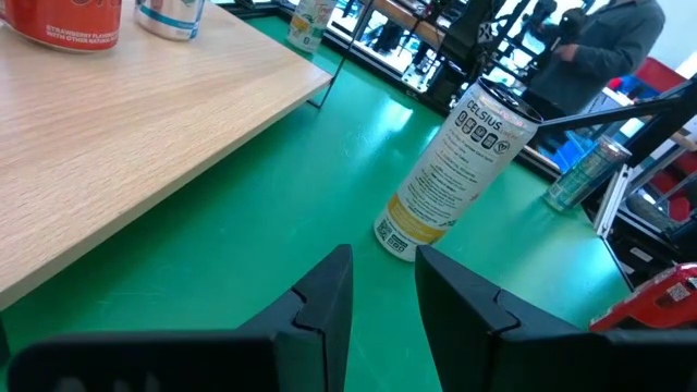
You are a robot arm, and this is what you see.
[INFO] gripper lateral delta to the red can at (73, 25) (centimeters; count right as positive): -19
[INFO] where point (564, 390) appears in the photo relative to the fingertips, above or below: below
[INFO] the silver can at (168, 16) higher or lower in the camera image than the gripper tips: higher
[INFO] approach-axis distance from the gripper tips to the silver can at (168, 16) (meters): 0.24
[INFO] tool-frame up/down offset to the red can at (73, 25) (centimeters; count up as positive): 8
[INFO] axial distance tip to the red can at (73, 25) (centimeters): 15
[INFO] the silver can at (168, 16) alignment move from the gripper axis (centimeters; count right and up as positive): (-17, 10)
